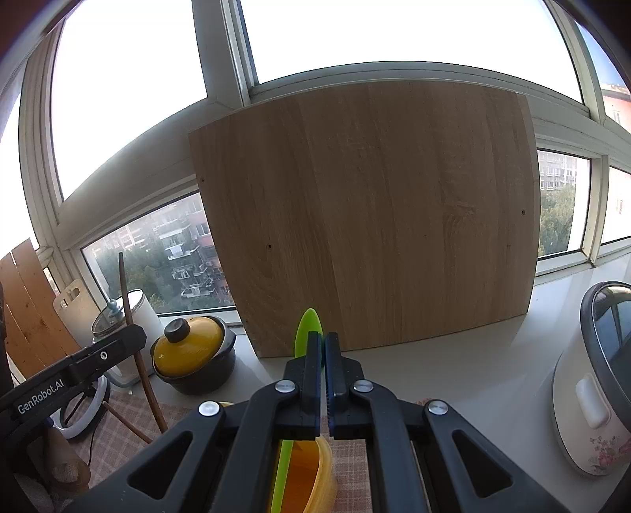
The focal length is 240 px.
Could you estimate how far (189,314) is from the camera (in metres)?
0.569

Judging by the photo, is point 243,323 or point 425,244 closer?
point 425,244

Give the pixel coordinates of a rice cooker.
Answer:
[596, 379]

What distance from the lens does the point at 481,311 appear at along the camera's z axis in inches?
14.01

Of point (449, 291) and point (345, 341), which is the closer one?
point (449, 291)

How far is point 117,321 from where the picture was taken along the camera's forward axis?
358 millimetres

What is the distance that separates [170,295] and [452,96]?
73.7cm

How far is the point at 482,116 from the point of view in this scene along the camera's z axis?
9.19 inches

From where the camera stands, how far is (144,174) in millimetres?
334

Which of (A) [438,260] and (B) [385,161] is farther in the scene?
(A) [438,260]

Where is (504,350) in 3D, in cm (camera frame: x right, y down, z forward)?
(31.9, 12.9, 30.7)

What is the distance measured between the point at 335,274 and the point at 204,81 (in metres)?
0.380

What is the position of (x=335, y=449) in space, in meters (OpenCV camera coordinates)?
(0.023, 0.226, 0.255)

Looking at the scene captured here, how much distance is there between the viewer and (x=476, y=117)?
0.774ft

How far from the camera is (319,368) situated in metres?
0.092

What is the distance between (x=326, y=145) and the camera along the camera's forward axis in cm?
28.1

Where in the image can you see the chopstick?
[126,292]

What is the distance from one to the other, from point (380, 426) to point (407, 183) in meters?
0.302

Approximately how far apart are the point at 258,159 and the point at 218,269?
0.988 ft

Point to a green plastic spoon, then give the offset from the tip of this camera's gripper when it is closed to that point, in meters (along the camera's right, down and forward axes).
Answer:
[306,328], offset (-0.007, -0.008, 0.000)
